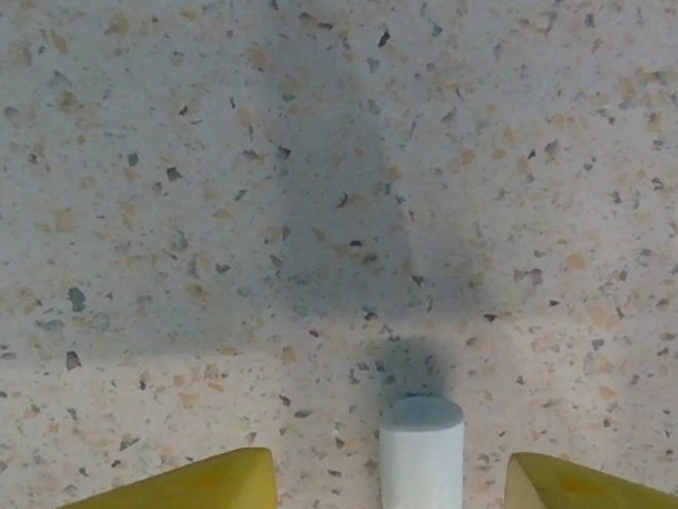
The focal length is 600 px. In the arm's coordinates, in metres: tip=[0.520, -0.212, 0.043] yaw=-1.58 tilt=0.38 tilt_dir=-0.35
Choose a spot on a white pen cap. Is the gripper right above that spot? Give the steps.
White pen cap: pixel (423, 486)
Where the gripper would land: (379, 446)
Error right in the image: about 0.008 m
Error up in the image: about -0.008 m
Image right, in the arm's axes = (cos(yaw), sin(yaw)) = (cos(-1.58), sin(-1.58)) = (-0.009, -1.000)
Image up, in the arm's axes = (-sin(yaw), cos(yaw)) = (1.000, -0.009)
Move = error right * image right + error up * image up = 0.008 * (-0.009, -1.000) + (-0.008) * (1.000, -0.009) = (-0.008, -0.008) m
New position = tip + move = (0.520, -0.212) + (-0.008, -0.008) = (0.512, -0.220) m
Length of the move = sqrt((-0.008)^2 + (-0.008)^2) = 0.011 m
Lined up (within 0.02 m)? 0.011 < 0.02, so yes
